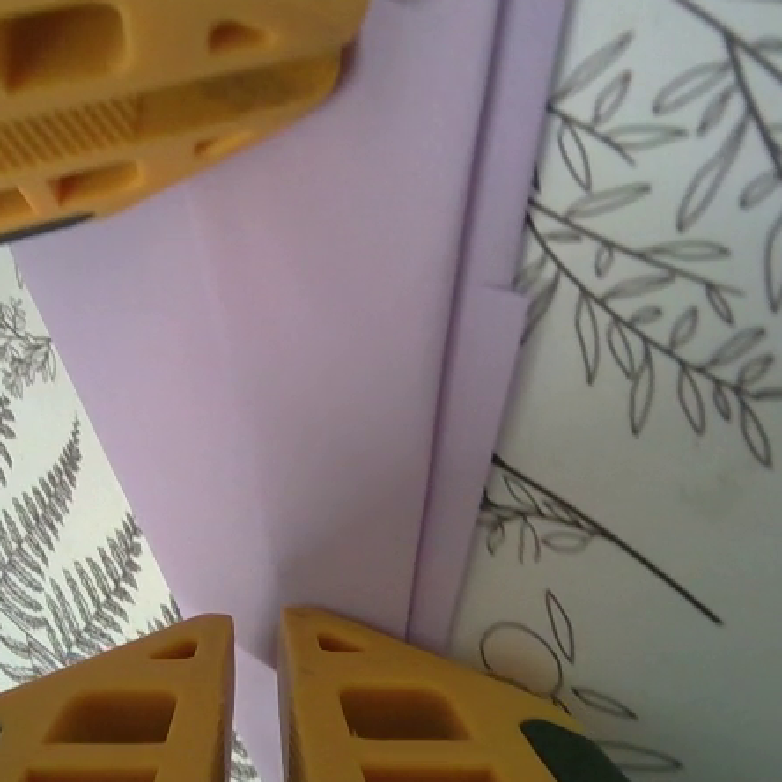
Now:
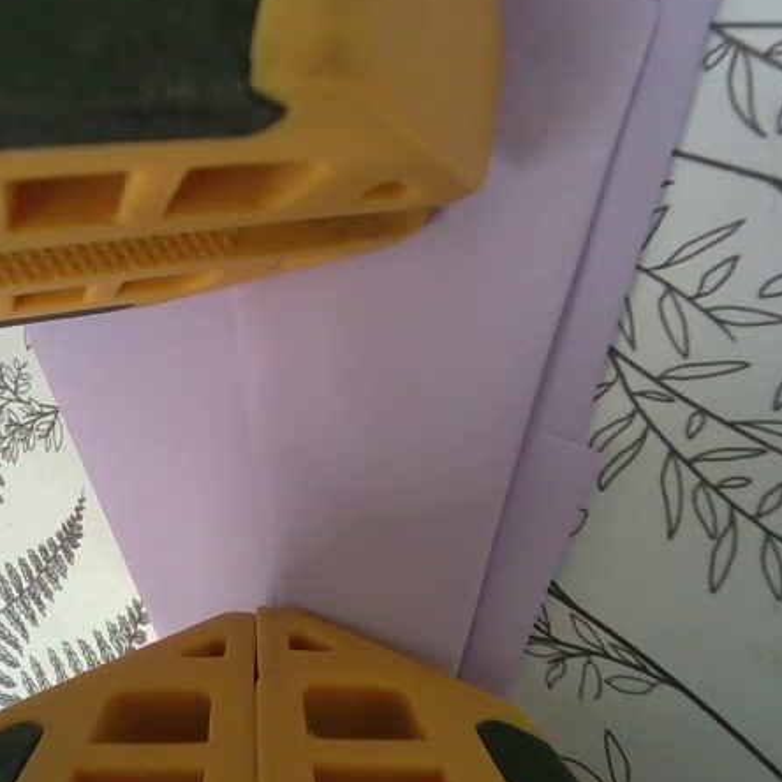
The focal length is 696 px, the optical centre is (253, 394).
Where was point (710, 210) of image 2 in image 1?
[599, 29]
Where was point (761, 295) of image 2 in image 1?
[656, 109]
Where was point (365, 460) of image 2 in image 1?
[306, 346]
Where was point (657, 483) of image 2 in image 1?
[573, 328]
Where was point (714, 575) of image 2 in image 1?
[634, 416]
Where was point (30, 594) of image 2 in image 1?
[45, 520]
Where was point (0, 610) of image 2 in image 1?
[23, 538]
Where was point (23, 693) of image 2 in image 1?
[48, 616]
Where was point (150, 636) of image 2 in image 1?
[144, 547]
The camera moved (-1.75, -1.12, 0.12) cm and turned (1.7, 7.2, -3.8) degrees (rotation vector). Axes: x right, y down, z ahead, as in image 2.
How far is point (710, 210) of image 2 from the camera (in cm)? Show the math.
In image 1: (599, 29)
Lens distortion: small
Without the rotation = (599, 29) rotated by (-1.7, -7.2, 3.8) degrees = (513, 93)
Shift in x = 513 − 710 = -197 px
Pixels from centre = 513 − 253 = 260 px
Depth = (focal length × move right − pixels from centre × move ahead) / shift = (696 × (-1.75) − 260 × 0.12) / (-197) = (-1218 − 31.2) / (-197) = -1249.2 / (-197) = 6.3 cm
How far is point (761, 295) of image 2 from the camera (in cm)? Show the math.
In image 1: (656, 109)
Lens distortion: small
Without the rotation = (656, 109) rotated by (-1.7, -7.2, 3.8) degrees = (559, 172)
Shift in x = 559 − 761 = -202 px
Pixels from centre = 559 − 253 = 306 px
Depth = (focal length × move right − pixels from centre × move ahead) / shift = (696 × (-1.75) − 306 × 0.12) / (-202) = (-1218 − 36.72) / (-202) = -1254.72 / (-202) = 6.2 cm
